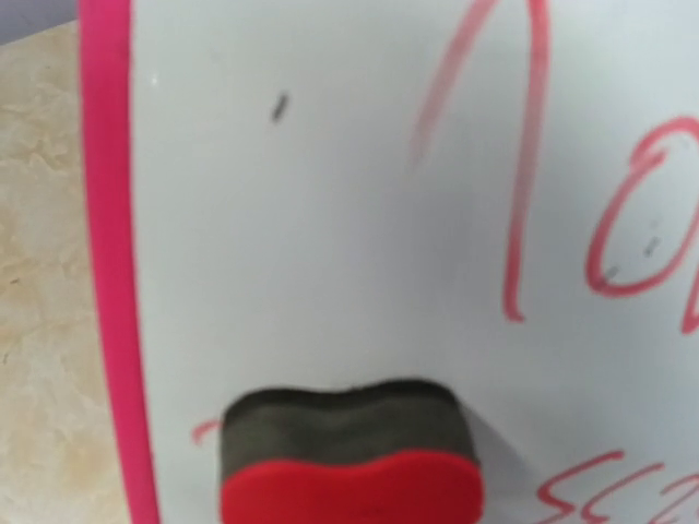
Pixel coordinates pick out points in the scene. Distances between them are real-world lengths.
the spot at 508,225 → the spot at 524,439 length: 4.5 cm
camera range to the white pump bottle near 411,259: No white pump bottle in view
point-to-point distance the spot at 192,320–the spot at 576,304: 5.6 cm
est. distance the eraser near 350,485 to the spot at 461,206: 3.9 cm
